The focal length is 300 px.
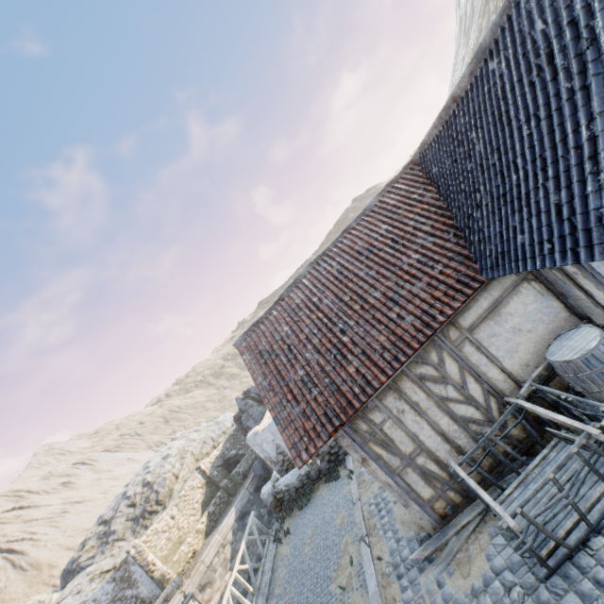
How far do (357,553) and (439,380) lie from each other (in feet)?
16.7

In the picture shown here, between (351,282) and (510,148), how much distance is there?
4211 millimetres

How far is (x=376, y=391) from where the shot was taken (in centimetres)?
608

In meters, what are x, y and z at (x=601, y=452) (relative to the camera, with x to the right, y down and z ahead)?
(4.14, 2.08, 4.17)

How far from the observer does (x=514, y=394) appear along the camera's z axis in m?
6.07

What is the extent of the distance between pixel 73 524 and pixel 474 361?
6437 centimetres

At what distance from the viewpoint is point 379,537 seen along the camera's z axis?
7.35 m

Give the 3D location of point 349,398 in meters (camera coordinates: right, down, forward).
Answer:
(0.99, 2.00, 6.25)

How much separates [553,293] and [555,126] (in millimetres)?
3427

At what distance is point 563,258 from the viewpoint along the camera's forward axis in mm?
4035

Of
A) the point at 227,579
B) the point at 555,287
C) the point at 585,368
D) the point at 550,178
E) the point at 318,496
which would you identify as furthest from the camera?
the point at 227,579

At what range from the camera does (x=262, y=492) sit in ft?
42.4

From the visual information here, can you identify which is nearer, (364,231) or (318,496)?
(364,231)

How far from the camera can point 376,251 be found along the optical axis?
801cm

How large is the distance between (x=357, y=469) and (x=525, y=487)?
248 inches

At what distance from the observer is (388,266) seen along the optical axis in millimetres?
7500

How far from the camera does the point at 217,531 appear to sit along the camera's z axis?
1753 centimetres

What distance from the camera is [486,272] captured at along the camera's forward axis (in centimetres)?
590

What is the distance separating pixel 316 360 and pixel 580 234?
206 inches

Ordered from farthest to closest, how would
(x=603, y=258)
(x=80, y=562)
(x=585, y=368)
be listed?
(x=80, y=562) > (x=585, y=368) > (x=603, y=258)

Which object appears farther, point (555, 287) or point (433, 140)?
point (433, 140)

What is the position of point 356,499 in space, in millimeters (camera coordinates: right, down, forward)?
(1656, 6035, 9219)

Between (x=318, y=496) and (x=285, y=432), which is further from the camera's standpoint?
(x=318, y=496)
